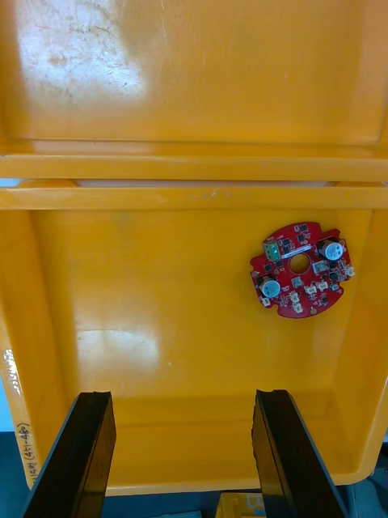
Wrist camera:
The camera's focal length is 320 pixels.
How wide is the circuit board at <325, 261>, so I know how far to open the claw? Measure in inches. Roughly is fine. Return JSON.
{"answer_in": 4}
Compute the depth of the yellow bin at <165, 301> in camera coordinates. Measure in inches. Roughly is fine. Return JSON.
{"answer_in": 12}
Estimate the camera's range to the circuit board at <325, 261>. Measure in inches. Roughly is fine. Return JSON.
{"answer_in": 11}
